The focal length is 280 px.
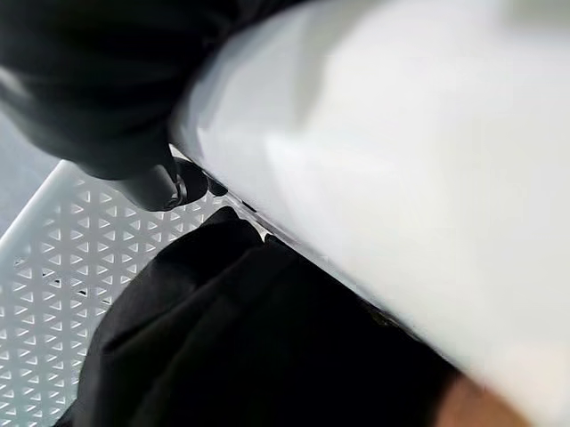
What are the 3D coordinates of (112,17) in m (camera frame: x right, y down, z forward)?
(-0.025, -0.032, 0.044)

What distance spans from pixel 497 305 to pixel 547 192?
2.0 centimetres

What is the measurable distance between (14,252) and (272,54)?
0.623 feet

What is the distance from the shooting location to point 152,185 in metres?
0.08

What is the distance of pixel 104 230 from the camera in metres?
0.17

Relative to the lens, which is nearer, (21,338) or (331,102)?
(331,102)

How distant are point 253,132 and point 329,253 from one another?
26mm

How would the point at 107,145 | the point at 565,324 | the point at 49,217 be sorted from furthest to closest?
the point at 49,217
the point at 107,145
the point at 565,324

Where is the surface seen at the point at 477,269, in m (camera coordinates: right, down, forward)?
(0.031, 0.007, 0.043)

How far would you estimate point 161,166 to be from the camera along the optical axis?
7.6cm

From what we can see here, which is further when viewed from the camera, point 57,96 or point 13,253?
point 13,253

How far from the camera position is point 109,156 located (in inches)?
2.51

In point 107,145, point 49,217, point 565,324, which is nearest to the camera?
point 565,324

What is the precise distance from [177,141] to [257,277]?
40 mm

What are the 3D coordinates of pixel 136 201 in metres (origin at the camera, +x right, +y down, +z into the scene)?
(-0.040, -0.007, 0.083)

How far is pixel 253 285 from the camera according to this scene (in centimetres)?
6.1

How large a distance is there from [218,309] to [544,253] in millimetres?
50

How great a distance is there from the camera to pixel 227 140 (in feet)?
0.18

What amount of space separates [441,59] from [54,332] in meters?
0.23

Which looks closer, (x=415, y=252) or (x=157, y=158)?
(x=415, y=252)

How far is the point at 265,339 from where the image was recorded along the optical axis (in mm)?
55

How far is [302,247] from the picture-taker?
2.39 inches

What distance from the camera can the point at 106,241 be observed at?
175 millimetres
